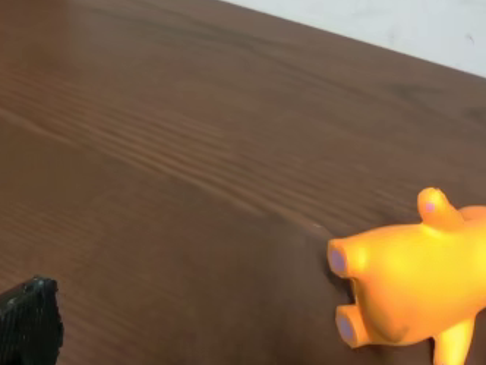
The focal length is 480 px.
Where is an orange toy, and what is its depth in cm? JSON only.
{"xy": [444, 267], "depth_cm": 24.6}
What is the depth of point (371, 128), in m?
0.459
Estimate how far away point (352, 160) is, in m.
0.412
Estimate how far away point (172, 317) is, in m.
0.267
